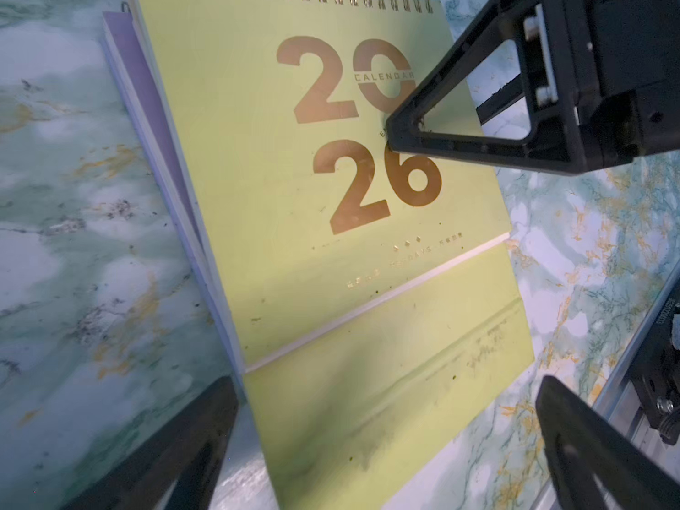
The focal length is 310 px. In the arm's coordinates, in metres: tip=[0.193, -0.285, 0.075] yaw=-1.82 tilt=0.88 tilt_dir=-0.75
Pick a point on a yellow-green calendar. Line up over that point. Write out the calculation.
Yellow-green calendar: pixel (352, 238)
Where the gripper would land: (341, 375)
Offset right in the image ~ 0.001 m
Offset up in the image ~ 0.051 m
Image right, in the arm's axes = (cos(yaw), sin(yaw)) = (cos(-1.82), sin(-1.82)) = (-0.247, -0.969)
Image up, in the arm's axes = (-sin(yaw), cos(yaw)) = (0.969, -0.247)
Move = offset right * image right + offset up * image up = 0.001 * (-0.247, -0.969) + 0.051 * (0.969, -0.247) = (0.049, -0.014) m
Target = tip + move = (0.193, -0.285) + (0.049, -0.014) = (0.242, -0.299) m
Distance to move = sqrt(0.049**2 + (-0.014)**2) = 0.051 m
Already lined up (within 0.02 m)? 0.051 >= 0.02, so no
